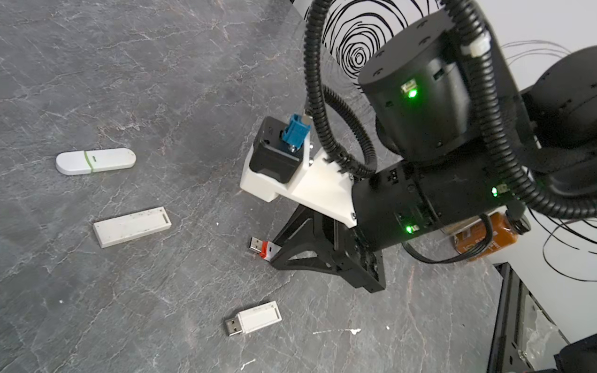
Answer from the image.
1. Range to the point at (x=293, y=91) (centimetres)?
~52.3 cm.
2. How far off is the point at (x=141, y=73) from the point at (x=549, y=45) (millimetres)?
~618 mm.
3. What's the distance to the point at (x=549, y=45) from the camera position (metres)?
~0.554 m.
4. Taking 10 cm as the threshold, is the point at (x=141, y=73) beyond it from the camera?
Yes.
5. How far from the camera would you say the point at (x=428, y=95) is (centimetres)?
~18.1 cm.
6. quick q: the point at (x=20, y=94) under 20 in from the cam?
Yes.
